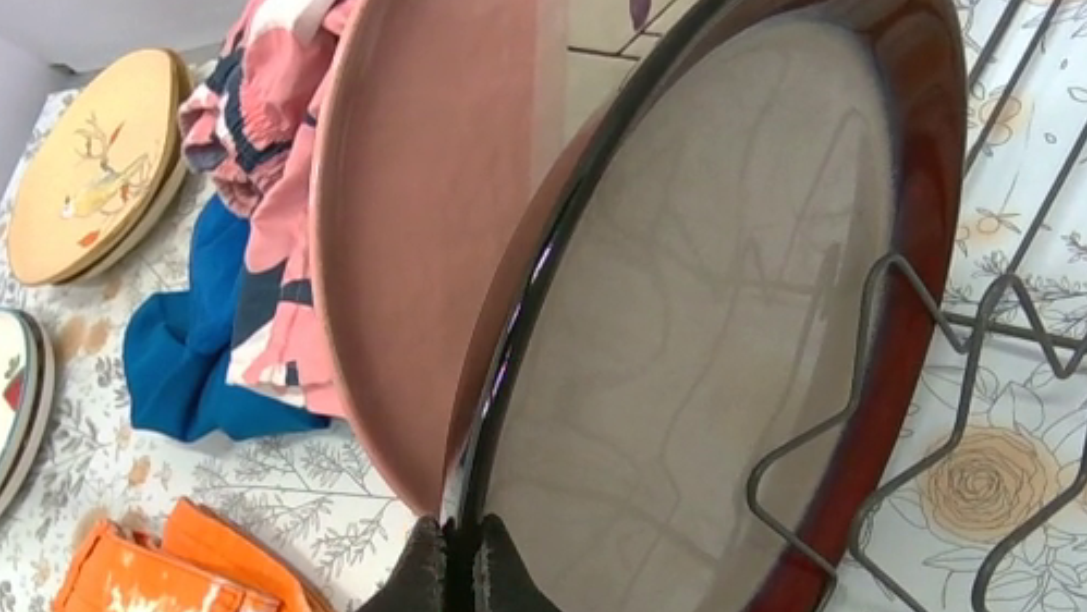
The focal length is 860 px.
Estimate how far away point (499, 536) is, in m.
0.131
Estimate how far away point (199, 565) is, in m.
0.434
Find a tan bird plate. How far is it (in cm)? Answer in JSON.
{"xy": [103, 164], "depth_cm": 66.5}
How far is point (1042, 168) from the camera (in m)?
0.290
